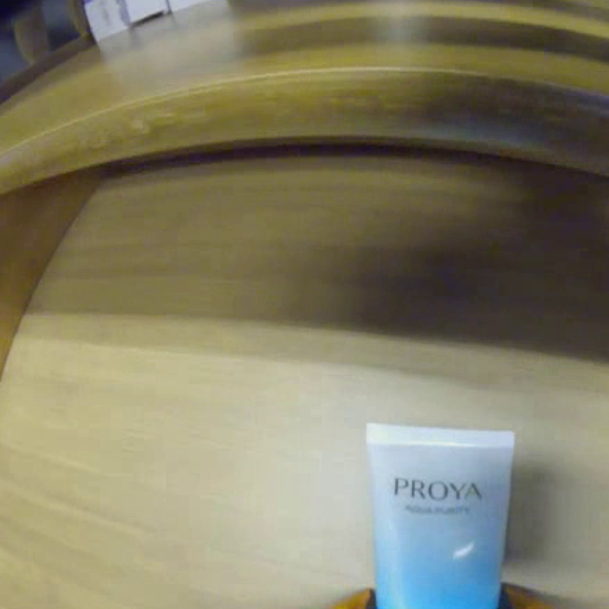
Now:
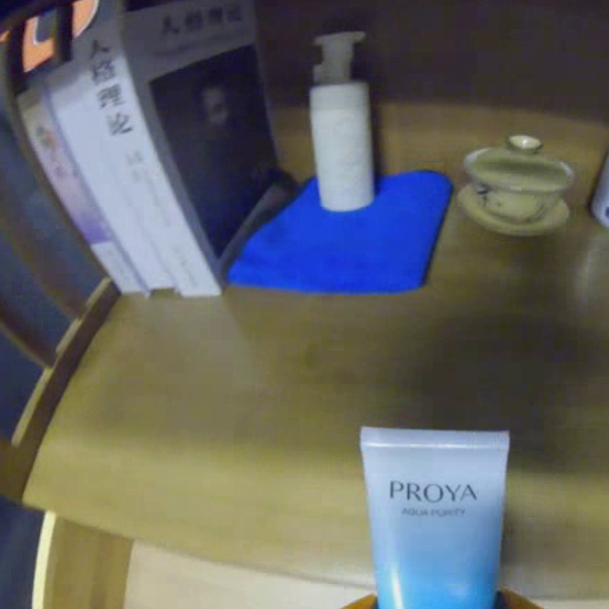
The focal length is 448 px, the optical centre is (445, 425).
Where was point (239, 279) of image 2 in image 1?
out of view
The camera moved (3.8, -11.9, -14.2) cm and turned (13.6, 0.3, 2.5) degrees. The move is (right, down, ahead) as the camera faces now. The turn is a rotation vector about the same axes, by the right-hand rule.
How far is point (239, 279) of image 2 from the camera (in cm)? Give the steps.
In image 1: out of view, so can't triangulate
Depth by eye ≈ 28.0 cm
